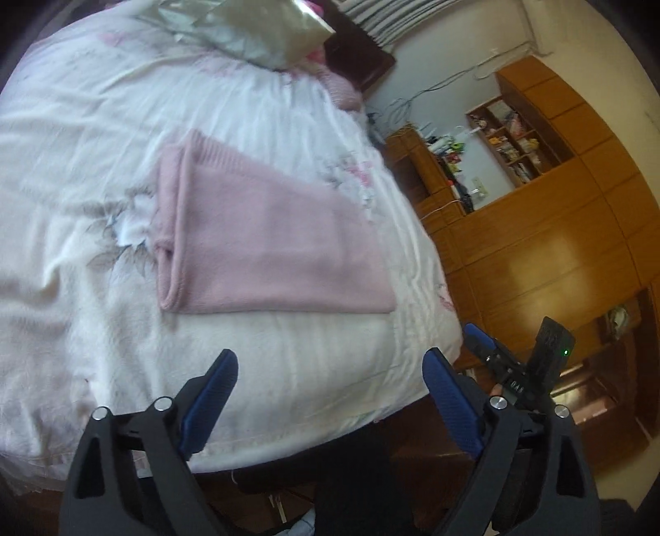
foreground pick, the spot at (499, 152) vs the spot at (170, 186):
The spot at (170, 186)
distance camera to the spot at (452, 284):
182 cm
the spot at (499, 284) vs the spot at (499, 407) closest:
The spot at (499, 407)
